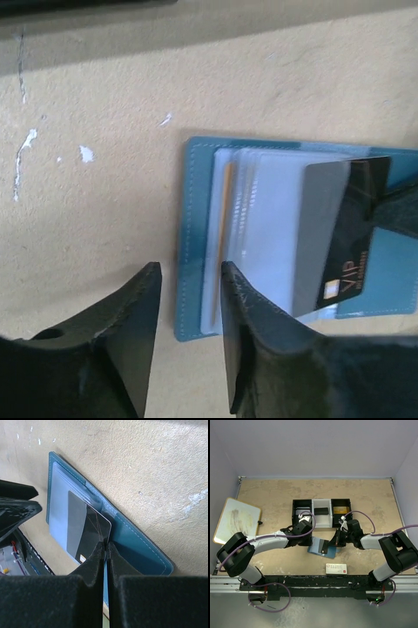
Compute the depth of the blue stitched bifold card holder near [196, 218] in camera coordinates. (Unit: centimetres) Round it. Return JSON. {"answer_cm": 16}
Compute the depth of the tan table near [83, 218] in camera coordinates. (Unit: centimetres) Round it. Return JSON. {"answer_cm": 15}
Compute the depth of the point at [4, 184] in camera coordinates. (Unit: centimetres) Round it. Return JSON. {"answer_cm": 14}
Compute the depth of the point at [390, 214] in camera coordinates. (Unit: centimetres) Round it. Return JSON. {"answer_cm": 17}
